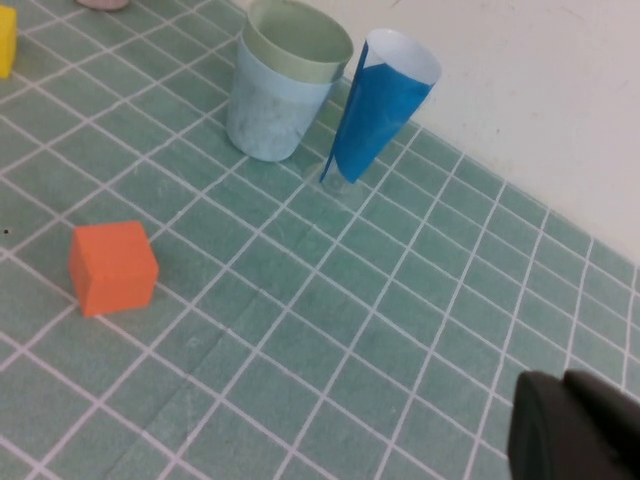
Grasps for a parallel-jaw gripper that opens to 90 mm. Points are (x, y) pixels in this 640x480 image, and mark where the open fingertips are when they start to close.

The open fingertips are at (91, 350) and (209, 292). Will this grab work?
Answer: No

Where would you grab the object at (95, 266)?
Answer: [[59, 237], [152, 329]]

